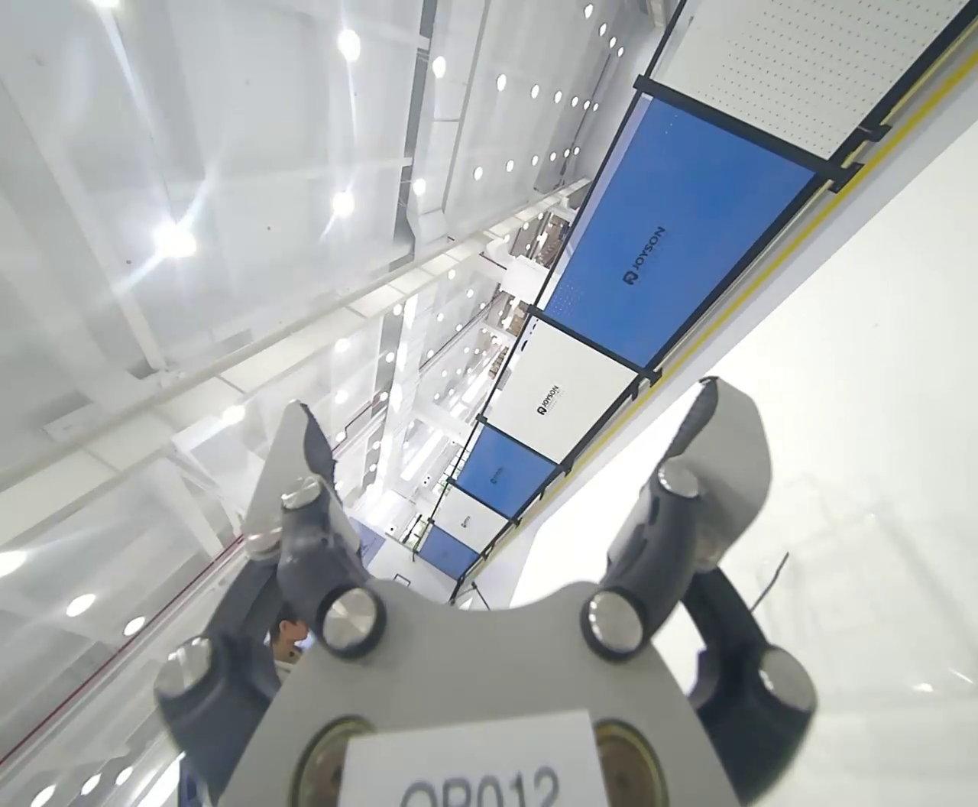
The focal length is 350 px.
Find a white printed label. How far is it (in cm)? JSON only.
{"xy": [541, 760], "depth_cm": 4.3}
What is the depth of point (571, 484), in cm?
307.2
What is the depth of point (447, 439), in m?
5.94
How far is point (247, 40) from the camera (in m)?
2.43
